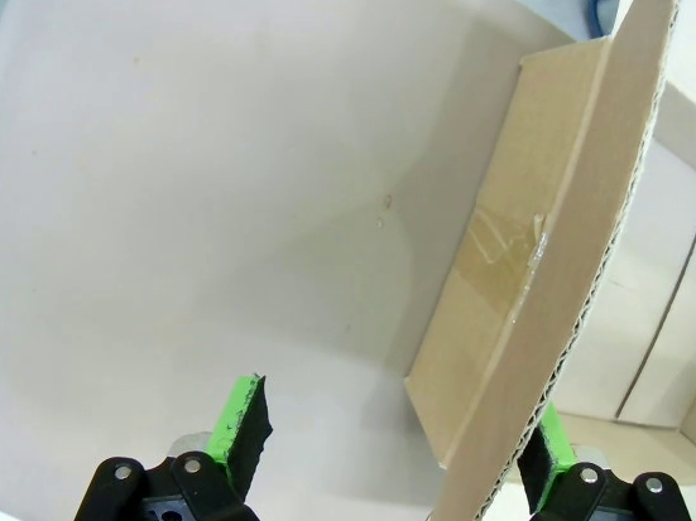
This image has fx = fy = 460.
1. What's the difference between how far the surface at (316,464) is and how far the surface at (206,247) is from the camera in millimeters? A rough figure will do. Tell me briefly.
My estimate is 54 mm.
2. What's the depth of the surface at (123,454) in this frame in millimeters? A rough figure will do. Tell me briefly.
Roughly 326 mm.
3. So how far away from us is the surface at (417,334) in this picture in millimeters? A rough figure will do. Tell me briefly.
About 325 mm from the camera.
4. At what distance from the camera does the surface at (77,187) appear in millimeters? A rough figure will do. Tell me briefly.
Approximately 272 mm.
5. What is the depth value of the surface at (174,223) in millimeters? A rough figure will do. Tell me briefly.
Around 286 mm.
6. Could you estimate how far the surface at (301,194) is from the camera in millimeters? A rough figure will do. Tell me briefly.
I'd estimate 291 mm.
